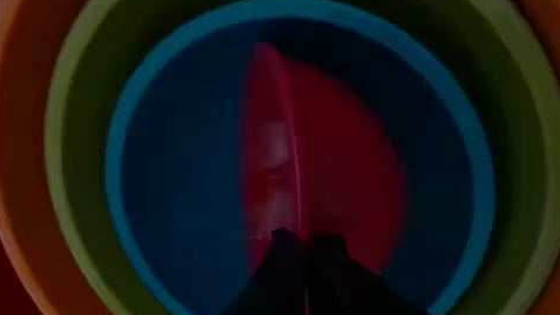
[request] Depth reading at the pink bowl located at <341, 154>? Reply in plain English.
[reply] Measured from the camera, the pink bowl located at <341, 154> is 10.7cm away.
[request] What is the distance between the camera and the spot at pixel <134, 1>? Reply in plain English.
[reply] By my estimate, the spot at pixel <134, 1> is 14.2cm from the camera.
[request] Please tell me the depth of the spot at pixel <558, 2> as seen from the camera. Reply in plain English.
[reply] The camera sees the spot at pixel <558, 2> at a depth of 10.3cm.
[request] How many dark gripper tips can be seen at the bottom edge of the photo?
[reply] There are two dark gripper tips.
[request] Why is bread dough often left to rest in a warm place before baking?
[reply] Resting in a warm place lets the yeast make gas so the dough rises.
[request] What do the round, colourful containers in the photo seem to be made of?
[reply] Smooth plastic
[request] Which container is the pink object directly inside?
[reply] The pink object is inside the blue container.
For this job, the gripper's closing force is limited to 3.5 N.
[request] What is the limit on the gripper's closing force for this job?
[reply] The gripper's closing force is limited to 3.5 N.
